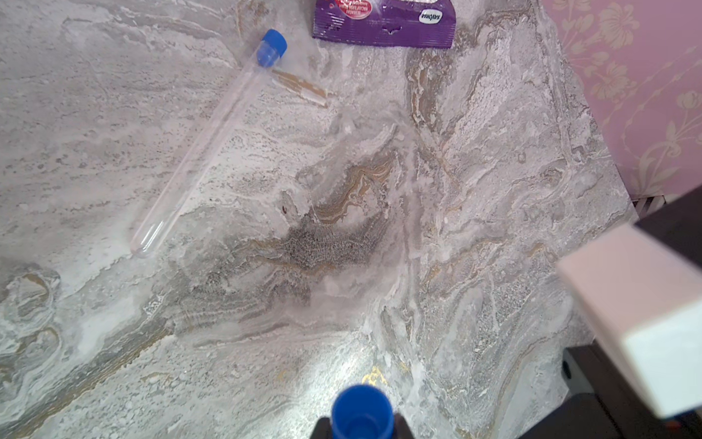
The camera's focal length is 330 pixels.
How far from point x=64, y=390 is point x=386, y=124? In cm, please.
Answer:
That's roughly 26.4 cm.
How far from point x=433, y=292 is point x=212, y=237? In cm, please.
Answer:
That's roughly 18.4 cm.
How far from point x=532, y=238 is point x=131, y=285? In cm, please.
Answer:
That's roughly 35.8 cm.
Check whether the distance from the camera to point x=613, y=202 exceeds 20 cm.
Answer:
yes
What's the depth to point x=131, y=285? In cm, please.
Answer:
Looks like 19.5 cm.
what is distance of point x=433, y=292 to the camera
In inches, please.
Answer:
11.3 in.
